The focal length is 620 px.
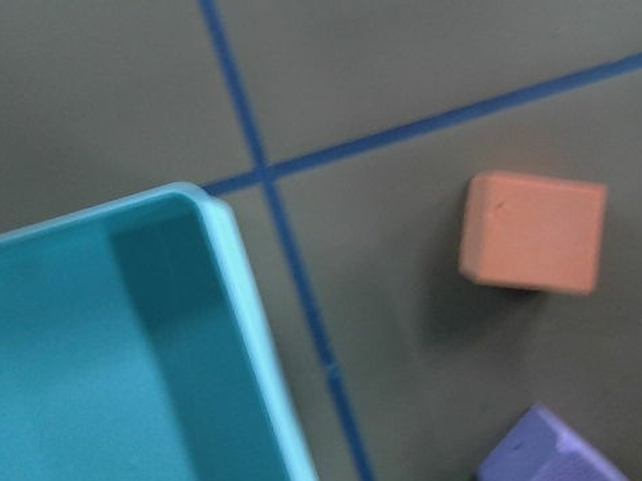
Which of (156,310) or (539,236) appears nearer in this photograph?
(539,236)

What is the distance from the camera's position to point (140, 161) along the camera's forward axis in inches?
15.82

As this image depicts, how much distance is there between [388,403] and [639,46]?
0.279 m

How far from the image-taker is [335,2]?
0.388m

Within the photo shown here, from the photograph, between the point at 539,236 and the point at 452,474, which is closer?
the point at 539,236

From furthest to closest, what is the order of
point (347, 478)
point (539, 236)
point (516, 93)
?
point (347, 478)
point (516, 93)
point (539, 236)

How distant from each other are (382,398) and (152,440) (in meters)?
0.153

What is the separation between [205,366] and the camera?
1.349 feet

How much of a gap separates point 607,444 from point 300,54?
32.0 cm

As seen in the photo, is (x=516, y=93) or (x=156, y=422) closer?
(x=516, y=93)

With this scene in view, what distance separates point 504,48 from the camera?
387 millimetres

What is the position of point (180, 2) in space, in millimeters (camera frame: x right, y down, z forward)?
(-89, -152, 392)

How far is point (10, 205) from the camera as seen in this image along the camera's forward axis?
408mm

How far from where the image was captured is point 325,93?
0.394m

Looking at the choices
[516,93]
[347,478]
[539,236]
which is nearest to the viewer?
[539,236]

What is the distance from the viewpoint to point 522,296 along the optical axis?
40.0cm

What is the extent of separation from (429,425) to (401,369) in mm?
41

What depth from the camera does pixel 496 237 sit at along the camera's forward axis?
34.2 cm

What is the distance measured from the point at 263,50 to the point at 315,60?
34 mm

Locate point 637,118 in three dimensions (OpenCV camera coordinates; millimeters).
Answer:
(200, -77, 387)

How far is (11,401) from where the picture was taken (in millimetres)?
417

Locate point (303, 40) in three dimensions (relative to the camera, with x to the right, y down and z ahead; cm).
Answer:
(-1.1, -12.7, 39.1)

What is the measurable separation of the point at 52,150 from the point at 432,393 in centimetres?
29.1
